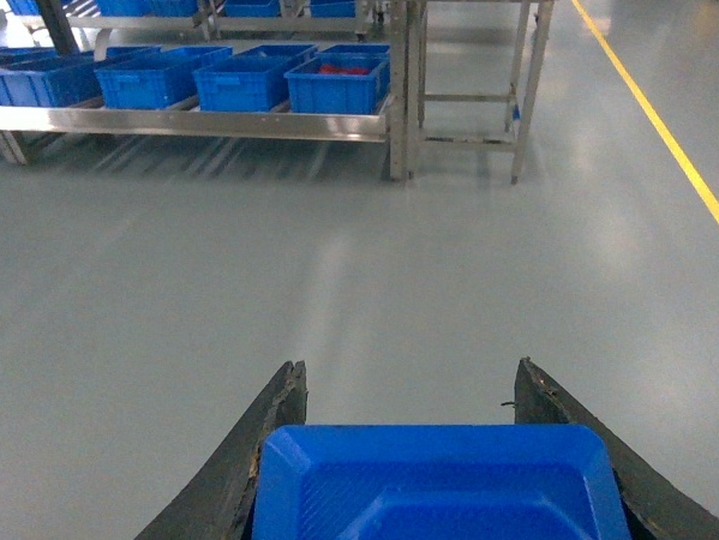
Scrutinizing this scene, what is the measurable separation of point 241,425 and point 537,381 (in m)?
0.048

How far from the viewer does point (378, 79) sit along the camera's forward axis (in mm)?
1933

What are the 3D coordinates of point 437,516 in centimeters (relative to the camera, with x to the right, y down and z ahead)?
(0.9, 3.0, 5.8)

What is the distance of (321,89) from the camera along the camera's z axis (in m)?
1.892

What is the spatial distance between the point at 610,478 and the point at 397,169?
2189 mm

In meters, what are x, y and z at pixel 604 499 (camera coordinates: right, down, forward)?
(0.032, 0.030, 0.062)

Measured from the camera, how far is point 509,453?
0.213 feet

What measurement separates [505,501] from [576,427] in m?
0.017

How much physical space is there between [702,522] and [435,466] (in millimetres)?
35

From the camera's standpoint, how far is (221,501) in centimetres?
6.1

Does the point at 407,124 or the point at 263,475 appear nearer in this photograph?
the point at 263,475

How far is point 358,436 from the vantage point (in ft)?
0.215

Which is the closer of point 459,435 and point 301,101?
point 459,435

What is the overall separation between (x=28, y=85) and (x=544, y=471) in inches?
102.93

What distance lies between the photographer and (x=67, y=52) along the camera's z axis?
270.5cm

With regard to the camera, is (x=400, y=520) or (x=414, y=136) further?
(x=414, y=136)

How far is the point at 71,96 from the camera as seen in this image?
2.155m

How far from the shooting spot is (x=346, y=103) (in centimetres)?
190.4

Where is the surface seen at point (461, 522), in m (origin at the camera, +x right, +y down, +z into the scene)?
(0.012, 0.030, 0.058)

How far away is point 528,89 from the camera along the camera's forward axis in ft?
6.152
